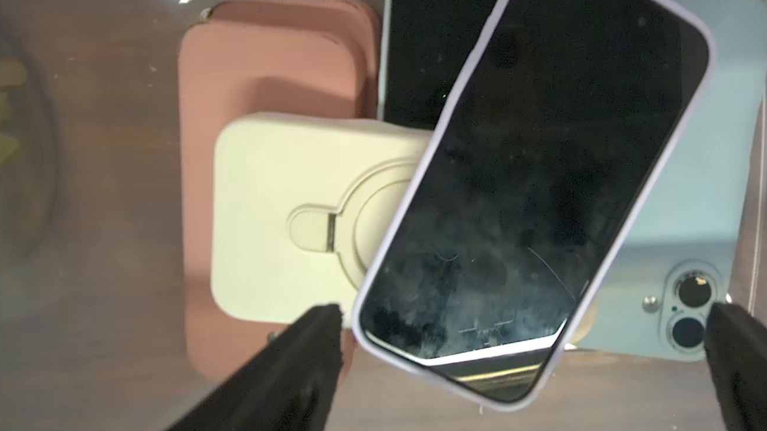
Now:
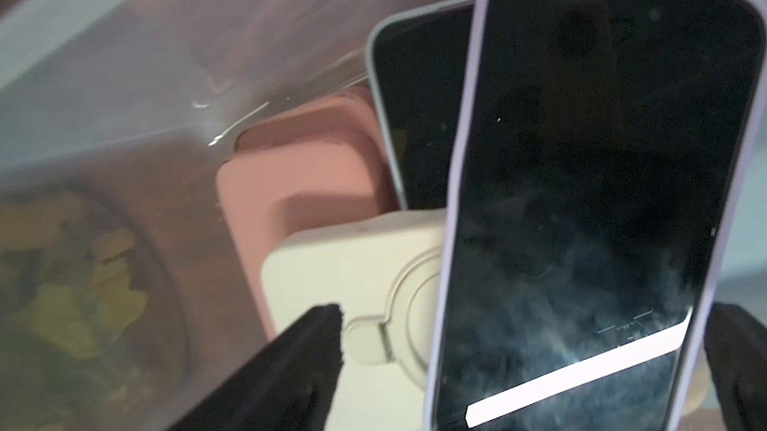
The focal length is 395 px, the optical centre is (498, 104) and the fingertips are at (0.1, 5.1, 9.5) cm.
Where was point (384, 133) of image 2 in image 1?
[384, 47]
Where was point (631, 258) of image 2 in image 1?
[573, 198]
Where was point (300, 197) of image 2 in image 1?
[275, 81]
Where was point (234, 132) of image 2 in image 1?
out of view
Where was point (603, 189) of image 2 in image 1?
[567, 139]
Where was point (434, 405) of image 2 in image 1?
[370, 292]
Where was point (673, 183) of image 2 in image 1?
[619, 150]
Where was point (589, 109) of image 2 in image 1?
[574, 73]
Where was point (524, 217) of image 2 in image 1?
[501, 145]
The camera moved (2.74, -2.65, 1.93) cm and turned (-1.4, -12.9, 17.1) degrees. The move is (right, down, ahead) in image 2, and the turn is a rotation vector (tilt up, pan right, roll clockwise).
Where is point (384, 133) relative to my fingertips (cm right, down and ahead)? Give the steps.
Same point in image 1: (384, 47)
Lens distortion: small
Corrected for the turn = (384, 47) rotated by (1.4, 12.9, -17.1) degrees = (462, 62)
Disparity in x = 462 - 384 = 78 px
Pixels from centre = 462 - 498 = -36 px
Depth = (focal length × move right - pixels from centre × move ahead) / disparity = (395 × 2.74 - (-36) × 1.93) / 78 = (1082.3 - (-69.48)) / 78 = 1151.78 / 78 = 14.8 cm
Right of the camera = (x - centre x) × depth / focal length = (384 - 498) × 14.8 / 395 = -4.3 cm
Down from the camera = (y - centre y) × depth / focal length = (133 - 104) × 14.8 / 395 = 1.1 cm
From the fingertips = (right, down, depth) - fingertips = (-4.3, 1.1, 14.8) - (0.1, 5.1, 9.5) = (-4.4, -4.0, 5.3) cm
Between the fingers? no
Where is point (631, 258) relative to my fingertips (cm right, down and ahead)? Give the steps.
Same point in image 1: (573, 198)
Lens distortion: small
Corrected for the turn = (573, 198) rotated by (1.4, 12.9, -17.1) degrees = (695, 153)
Disparity in y = 153 - 258 = -105 px
Pixels from centre = 153 - 104 = 49 px
Depth = (focal length × move down - pixels from centre × move ahead) / disparity = (395 × (-2.65) - 49 × 1.93) / (-105) = (-1046.75 - 94.57) / (-105) = -1141.32 / (-105) = 10.9 cm
Right of the camera ≈ 3.7 cm
Down from the camera ≈ 4.0 cm
From the fingertips = (right, down, depth) - fingertips = (3.7, 4.0, 10.9) - (0.1, 5.1, 9.5) = (3.6, -1.1, 1.4) cm
Between the fingers? no
